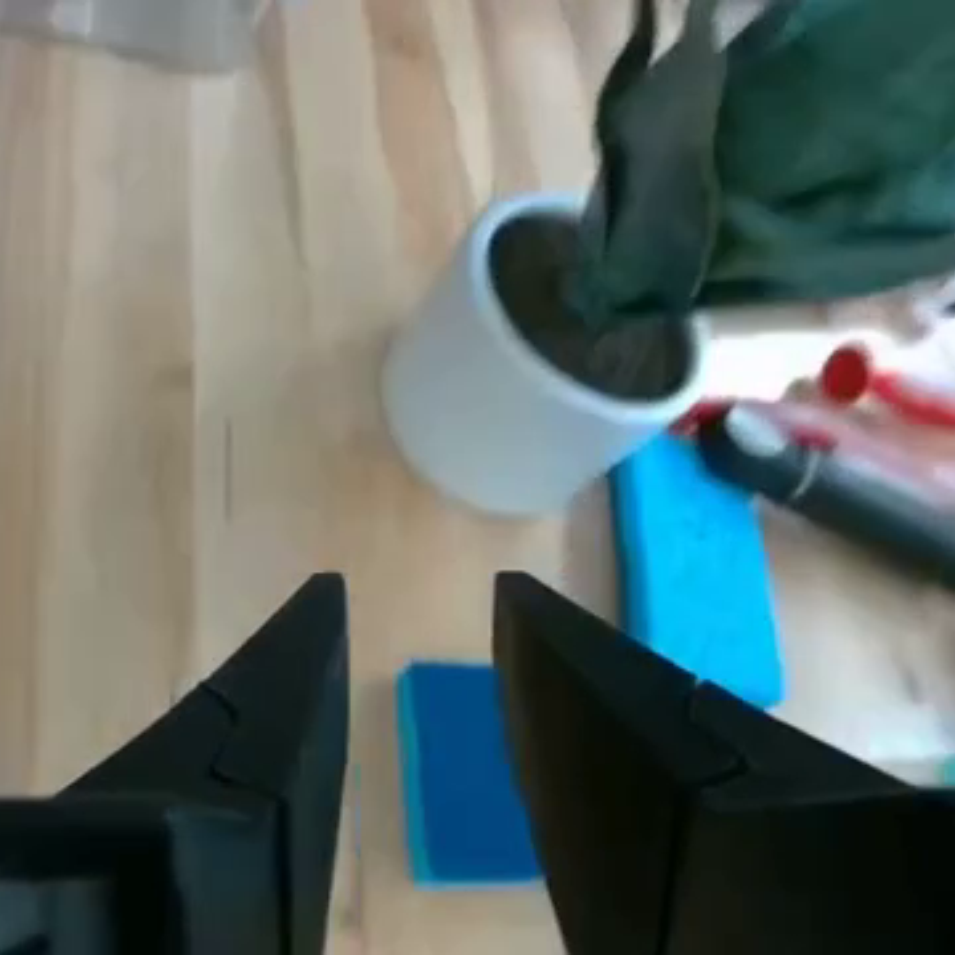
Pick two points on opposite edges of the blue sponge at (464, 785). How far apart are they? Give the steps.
Actual span ≈ 6.4 cm
Endpoints: (450, 665), (477, 883)
Apparent span = √((477 - 450)² + (883 - 665)²) = 220 px
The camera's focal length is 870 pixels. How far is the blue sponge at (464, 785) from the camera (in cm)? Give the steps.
Depth = focal length × actual span / apparent span = 870 × 6.4 / 220 = 25.3 cm
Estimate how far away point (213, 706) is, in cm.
7.0
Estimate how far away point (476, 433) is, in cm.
29.2
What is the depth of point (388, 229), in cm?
37.6
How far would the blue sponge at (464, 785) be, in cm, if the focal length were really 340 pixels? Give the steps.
Depth = focal length × actual span / apparent span = 340 × 6.4 / 220 = 9.9 cm
